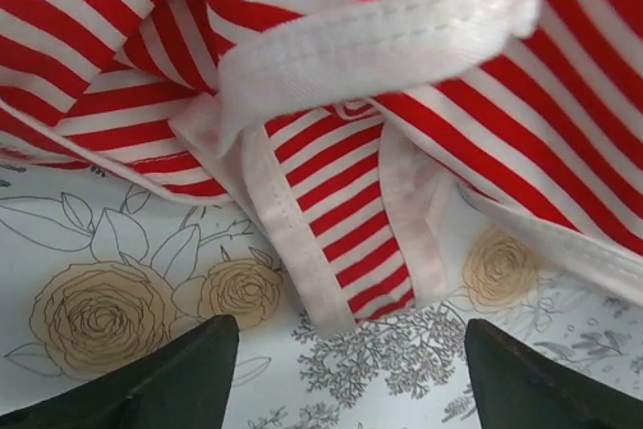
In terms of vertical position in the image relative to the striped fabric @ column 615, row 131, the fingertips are further down.
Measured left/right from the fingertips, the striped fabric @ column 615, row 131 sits 2.1in to the right.
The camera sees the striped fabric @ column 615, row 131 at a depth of 3.8in.
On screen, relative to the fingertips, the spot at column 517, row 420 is lower.
